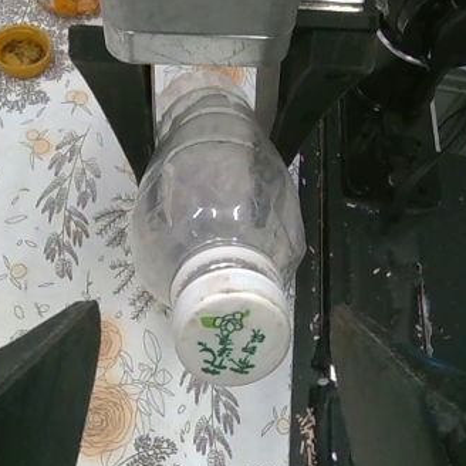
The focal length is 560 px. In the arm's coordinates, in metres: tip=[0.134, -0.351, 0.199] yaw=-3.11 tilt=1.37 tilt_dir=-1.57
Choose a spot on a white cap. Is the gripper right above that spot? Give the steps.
White cap: at (229, 314)
Where the gripper would land: (215, 316)
Offset right in the picture ~ 0.002 m
Offset up in the picture ~ -0.005 m
Picture right, in the arm's axes = (cos(yaw), sin(yaw)) = (cos(-3.11), sin(-3.11)) = (-1.000, -0.032)
Picture up, in the arm's axes = (-sin(yaw), cos(yaw)) = (0.032, -1.000)
Move = offset right * picture right + offset up * picture up = 0.002 * (-1.000, -0.032) + (-0.005) * (0.032, -1.000) = (-0.002, 0.005) m
New position = tip + move = (0.134, -0.351) + (-0.002, 0.005) = (0.132, -0.346) m
Distance to move = sqrt((-0.002)**2 + 0.005**2) = 0.005 m
Lined up (within 0.02 m)? 0.005 < 0.02, so yes
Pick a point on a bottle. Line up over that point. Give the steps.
Bottle: at (218, 229)
Where the gripper would land: (215, 316)
Offset right in the picture ~ 0.001 m
Offset up in the picture ~ 0.025 m
Picture right, in the arm's axes = (cos(yaw), sin(yaw)) = (cos(-3.11), sin(-3.11)) = (-1.000, -0.032)
Picture up, in the arm's axes = (-sin(yaw), cos(yaw)) = (0.032, -1.000)
Move = offset right * picture right + offset up * picture up = 0.001 * (-1.000, -0.032) + 0.025 * (0.032, -1.000) = (0.000, -0.025) m
New position = tip + move = (0.134, -0.351) + (0.000, -0.025) = (0.134, -0.376) m
Distance to move = sqrt(0.000**2 + (-0.025)**2) = 0.025 m
Lined up already (within 0.02 m)? 0.025 >= 0.02, so no
